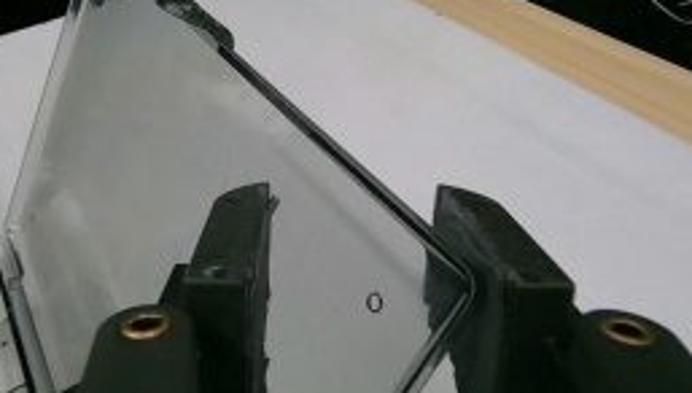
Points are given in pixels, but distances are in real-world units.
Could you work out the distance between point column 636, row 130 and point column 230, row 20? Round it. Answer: 29 centimeters
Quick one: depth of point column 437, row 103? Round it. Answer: 36 centimeters
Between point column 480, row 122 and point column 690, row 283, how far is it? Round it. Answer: 13 centimeters
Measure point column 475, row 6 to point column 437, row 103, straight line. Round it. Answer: 18 centimeters
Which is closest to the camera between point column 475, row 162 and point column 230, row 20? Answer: point column 475, row 162
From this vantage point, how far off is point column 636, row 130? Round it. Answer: 33 centimeters
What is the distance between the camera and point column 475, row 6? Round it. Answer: 49 centimeters
